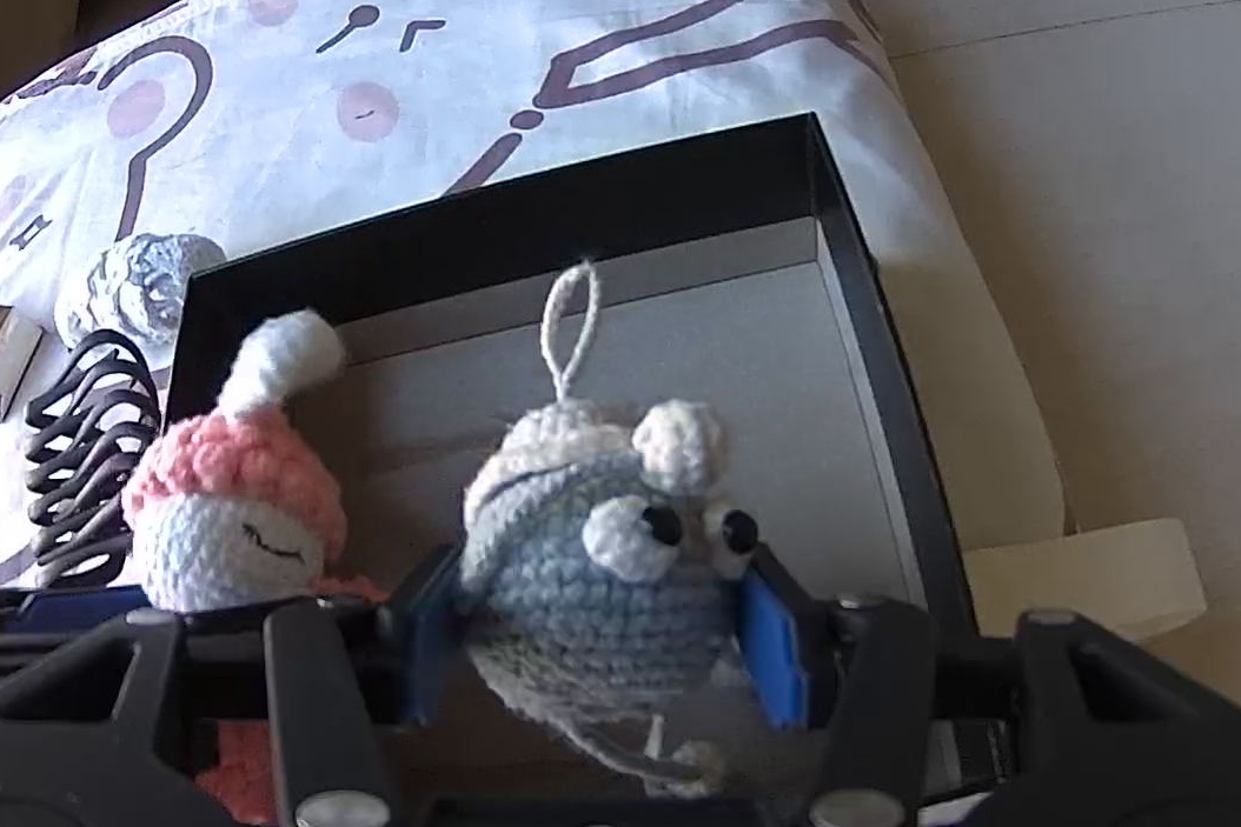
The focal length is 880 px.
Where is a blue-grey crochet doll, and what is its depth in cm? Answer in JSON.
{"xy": [598, 573], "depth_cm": 11.8}
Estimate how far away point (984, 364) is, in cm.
27.3
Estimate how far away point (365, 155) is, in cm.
36.5
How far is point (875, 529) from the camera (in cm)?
23.5
